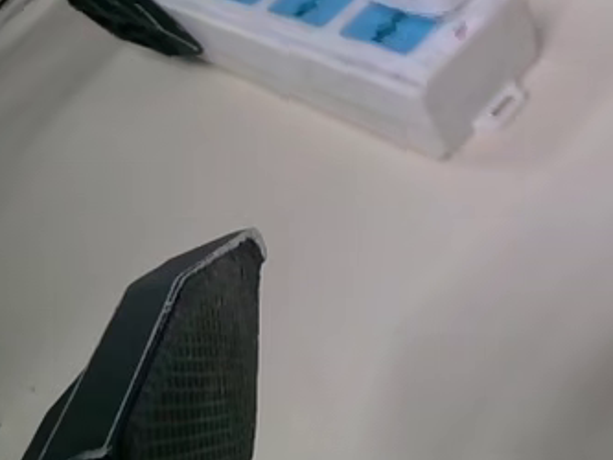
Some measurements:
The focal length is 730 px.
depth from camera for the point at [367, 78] 225 mm
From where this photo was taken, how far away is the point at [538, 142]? 214 mm
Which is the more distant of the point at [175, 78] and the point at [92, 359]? The point at [175, 78]
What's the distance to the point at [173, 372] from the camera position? 74 mm
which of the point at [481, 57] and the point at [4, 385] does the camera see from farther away The point at [4, 385]
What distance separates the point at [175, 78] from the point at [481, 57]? 163 mm
